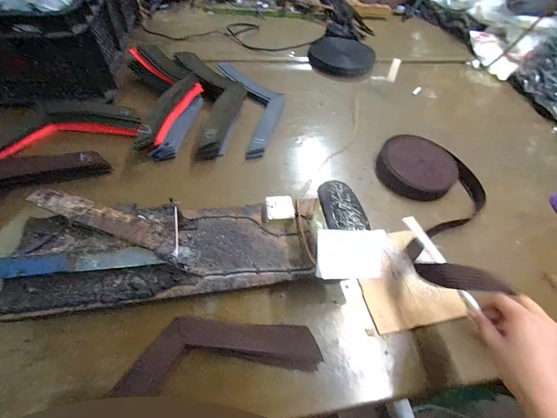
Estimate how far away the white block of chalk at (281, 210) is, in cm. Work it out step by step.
Edge pixels: (264, 209), (295, 209)
True size ~ 5.7 cm
Size in pixels = 295 - 264 = 31 px
Focal length ~ 260 px
Depth = focal length * true size / size in pixels = 260 * 5.7 / 31 = 47.8 cm
